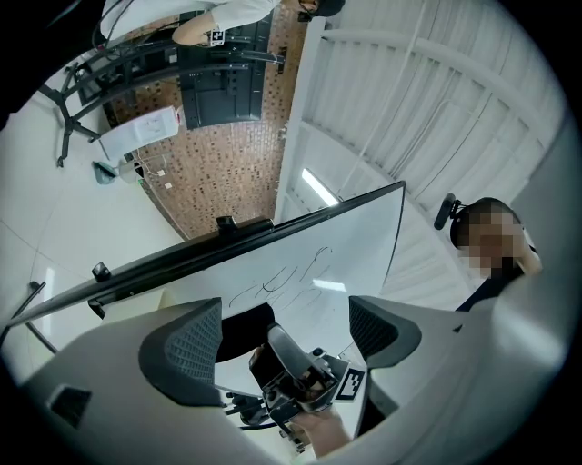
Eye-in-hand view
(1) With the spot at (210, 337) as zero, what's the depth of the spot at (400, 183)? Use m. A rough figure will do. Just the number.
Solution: 0.36
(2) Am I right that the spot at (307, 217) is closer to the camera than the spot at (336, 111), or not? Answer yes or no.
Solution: Yes
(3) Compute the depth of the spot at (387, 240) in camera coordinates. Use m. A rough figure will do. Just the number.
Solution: 0.48
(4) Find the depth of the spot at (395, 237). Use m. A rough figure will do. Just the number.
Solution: 0.53
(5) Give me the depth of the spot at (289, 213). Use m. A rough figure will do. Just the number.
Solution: 3.58
